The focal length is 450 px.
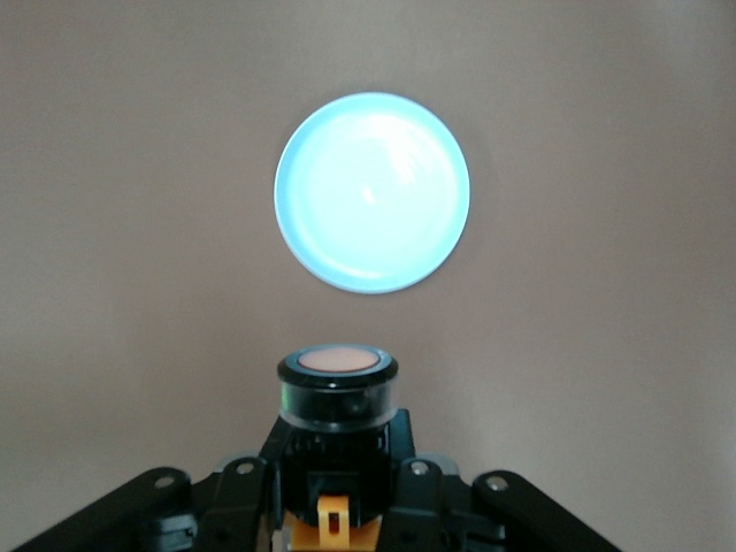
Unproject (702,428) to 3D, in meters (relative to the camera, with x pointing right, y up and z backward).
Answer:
(0.339, -0.151, -0.453)

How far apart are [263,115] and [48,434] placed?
41.7cm

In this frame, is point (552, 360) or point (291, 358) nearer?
point (291, 358)

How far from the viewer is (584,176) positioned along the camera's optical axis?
43.0 cm

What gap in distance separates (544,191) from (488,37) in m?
0.156

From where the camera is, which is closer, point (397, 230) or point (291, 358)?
point (291, 358)

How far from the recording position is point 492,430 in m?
0.463

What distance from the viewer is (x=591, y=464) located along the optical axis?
463mm

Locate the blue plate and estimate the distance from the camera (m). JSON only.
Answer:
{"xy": [372, 193], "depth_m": 0.437}

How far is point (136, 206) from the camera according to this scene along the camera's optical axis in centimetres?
45.2

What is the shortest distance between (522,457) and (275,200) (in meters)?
0.364

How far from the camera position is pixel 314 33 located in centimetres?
42.6

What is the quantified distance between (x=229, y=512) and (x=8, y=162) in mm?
524

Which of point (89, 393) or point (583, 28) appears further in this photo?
point (89, 393)

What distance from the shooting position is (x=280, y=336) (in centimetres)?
46.2

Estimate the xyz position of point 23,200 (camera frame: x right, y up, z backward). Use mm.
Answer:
(-360, 83, -457)

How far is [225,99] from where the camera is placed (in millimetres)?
436

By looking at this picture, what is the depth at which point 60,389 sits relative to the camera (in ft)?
1.572
